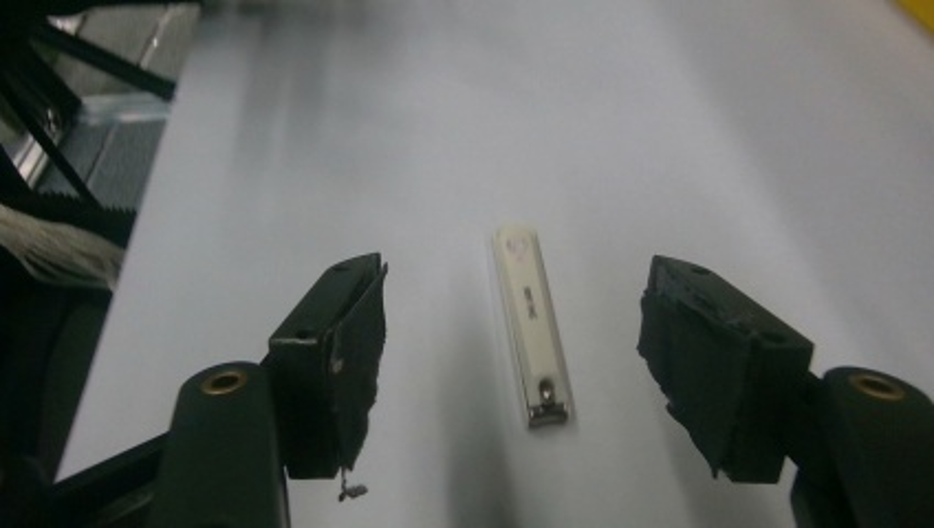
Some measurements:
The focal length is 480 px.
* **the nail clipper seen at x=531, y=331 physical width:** 1.5 cm.
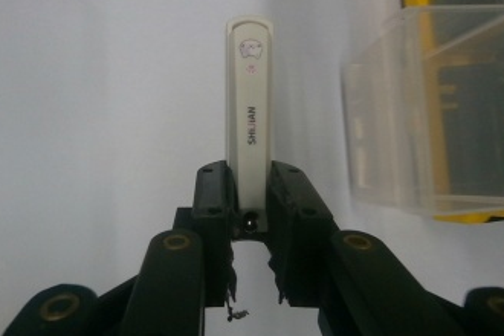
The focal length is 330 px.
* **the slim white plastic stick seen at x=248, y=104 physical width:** 1.1 cm.
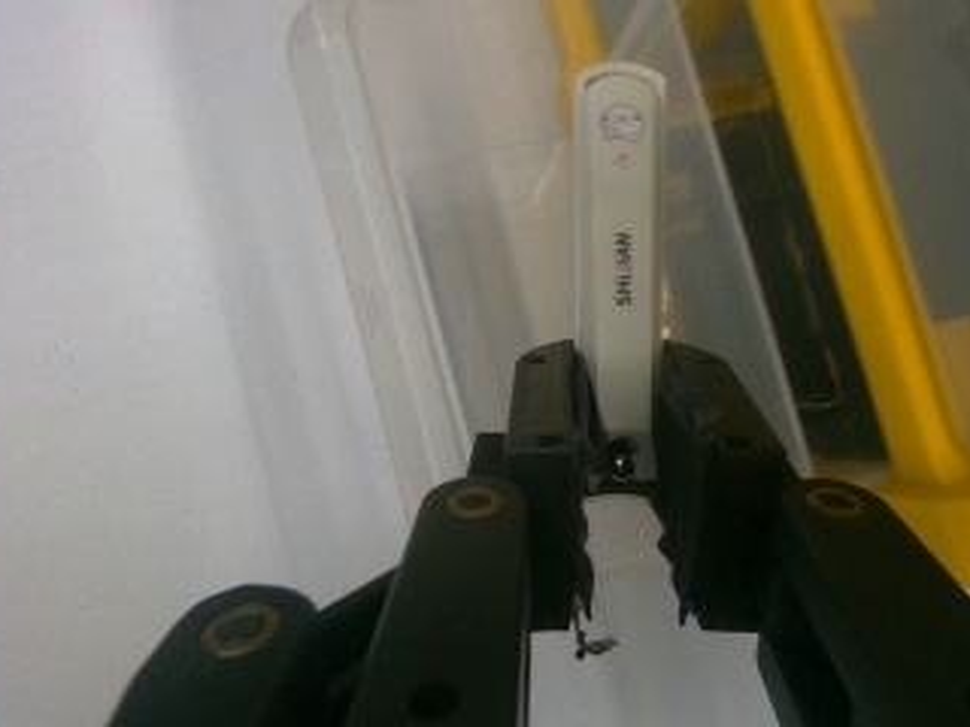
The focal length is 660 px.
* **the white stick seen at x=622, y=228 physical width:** 1.0 cm.
